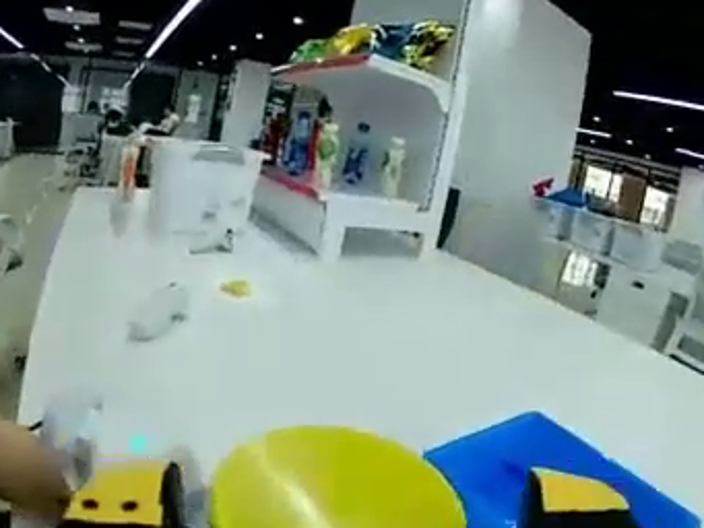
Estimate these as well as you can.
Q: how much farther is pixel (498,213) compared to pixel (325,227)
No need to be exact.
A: 6 ft
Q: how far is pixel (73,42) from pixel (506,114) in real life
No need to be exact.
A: 22 ft
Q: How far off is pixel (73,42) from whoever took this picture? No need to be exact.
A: 18 ft
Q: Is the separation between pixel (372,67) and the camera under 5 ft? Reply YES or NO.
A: YES
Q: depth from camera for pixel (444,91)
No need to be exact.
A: 4 ft
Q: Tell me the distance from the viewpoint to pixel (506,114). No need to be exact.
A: 9 ft
